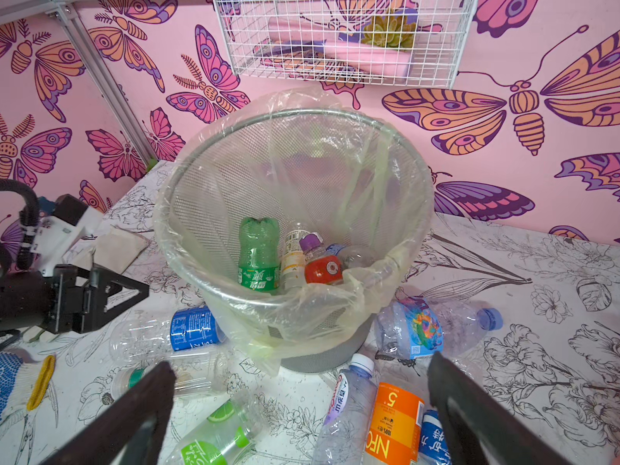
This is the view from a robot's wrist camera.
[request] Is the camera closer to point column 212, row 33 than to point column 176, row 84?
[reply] Yes
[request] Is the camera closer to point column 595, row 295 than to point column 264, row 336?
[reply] No
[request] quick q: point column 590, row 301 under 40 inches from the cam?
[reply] Yes
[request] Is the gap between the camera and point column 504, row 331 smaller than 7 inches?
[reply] No
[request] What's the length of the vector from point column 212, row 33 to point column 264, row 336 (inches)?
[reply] 21.7
